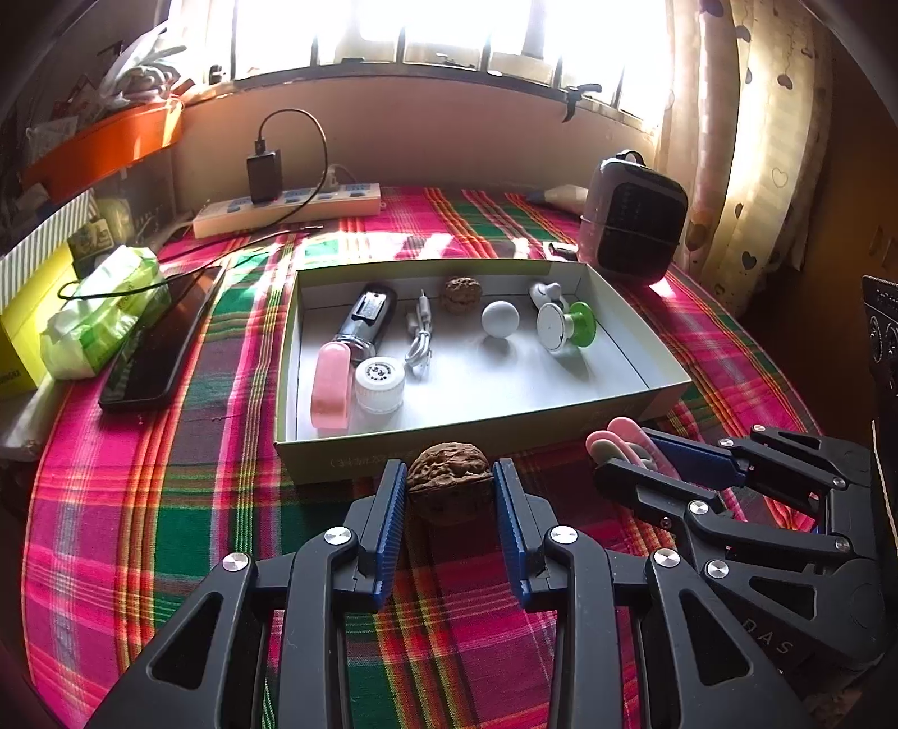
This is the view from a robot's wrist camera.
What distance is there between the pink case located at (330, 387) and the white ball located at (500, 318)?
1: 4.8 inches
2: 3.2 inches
1
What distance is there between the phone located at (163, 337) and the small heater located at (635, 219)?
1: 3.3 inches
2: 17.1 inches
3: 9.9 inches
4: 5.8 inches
2
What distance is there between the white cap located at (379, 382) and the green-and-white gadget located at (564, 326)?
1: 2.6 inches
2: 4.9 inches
2
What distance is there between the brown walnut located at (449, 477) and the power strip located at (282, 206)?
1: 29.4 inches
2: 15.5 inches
2
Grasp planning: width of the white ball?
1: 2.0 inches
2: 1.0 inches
2
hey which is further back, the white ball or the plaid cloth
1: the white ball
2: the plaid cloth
1
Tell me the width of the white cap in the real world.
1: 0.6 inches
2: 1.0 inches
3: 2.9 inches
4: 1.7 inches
2
